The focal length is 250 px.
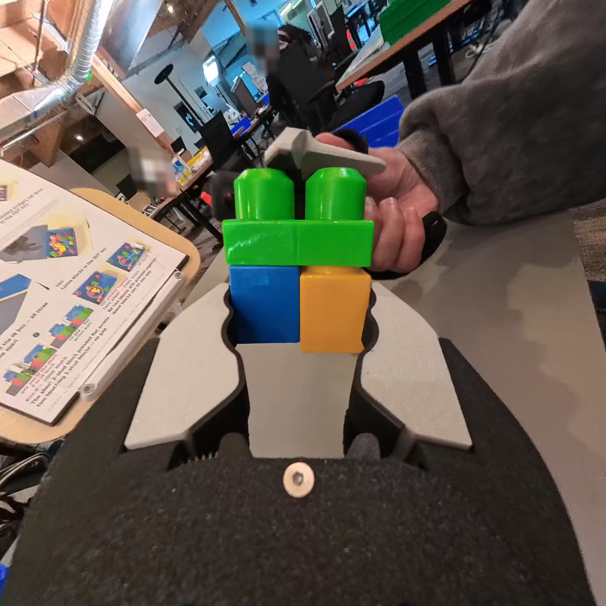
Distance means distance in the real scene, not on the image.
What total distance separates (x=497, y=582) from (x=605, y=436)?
19.5 cm

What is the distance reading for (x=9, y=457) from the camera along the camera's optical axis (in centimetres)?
198.5

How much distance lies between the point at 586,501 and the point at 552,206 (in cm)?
23.9

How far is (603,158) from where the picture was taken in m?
0.204

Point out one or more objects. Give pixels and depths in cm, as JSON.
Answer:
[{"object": "green two-stud block", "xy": [298, 242], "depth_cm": 10.2}, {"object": "blue block", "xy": [264, 303], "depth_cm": 11.3}, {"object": "yellow block", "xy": [333, 308], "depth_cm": 11.3}, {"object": "picture instruction sheet", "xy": [82, 295], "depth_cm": 36.4}, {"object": "grey table", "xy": [491, 328], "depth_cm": 22.4}]

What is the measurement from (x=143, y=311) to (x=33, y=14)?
662.2 centimetres

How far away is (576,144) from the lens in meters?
0.202

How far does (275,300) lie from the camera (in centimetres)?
11.3

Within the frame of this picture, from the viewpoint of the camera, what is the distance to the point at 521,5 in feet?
7.703

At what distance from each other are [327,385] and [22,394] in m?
0.365

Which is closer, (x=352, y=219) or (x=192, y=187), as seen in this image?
(x=352, y=219)

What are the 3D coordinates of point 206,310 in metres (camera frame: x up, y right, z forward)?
(-0.003, -0.039, 0.102)

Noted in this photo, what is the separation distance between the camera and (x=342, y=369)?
0.286 meters

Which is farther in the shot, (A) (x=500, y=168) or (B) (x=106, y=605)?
(A) (x=500, y=168)

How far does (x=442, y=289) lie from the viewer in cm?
27.6

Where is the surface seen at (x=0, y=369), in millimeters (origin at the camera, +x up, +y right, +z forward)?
(-80, -365, 307)

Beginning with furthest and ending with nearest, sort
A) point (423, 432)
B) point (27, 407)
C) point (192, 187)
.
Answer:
1. point (192, 187)
2. point (27, 407)
3. point (423, 432)

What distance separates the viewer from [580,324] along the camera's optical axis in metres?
0.191
